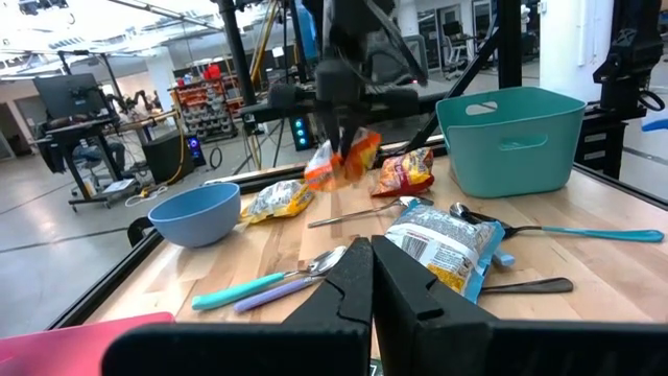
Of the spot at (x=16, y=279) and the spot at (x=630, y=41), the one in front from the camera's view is the spot at (x=630, y=41).
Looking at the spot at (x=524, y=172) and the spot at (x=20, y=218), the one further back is the spot at (x=20, y=218).
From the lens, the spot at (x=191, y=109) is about 4.57 m away.
